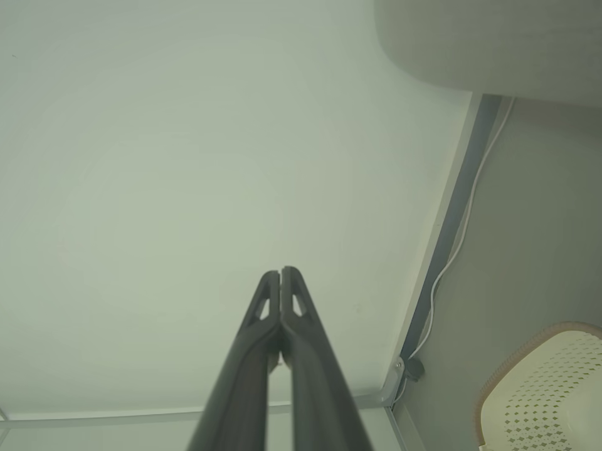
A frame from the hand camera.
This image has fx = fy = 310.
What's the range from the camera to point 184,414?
~85.5 cm
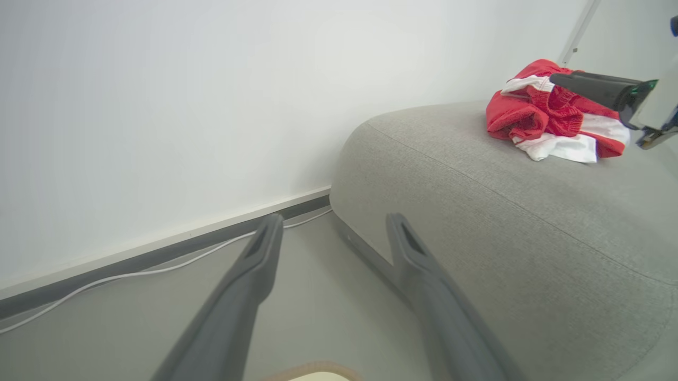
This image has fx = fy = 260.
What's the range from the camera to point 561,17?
~108.2 cm
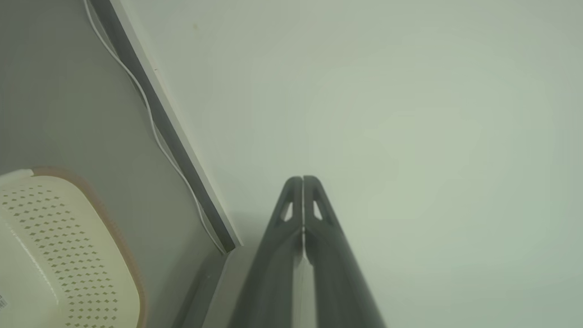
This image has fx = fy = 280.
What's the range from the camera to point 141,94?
~71.6 cm
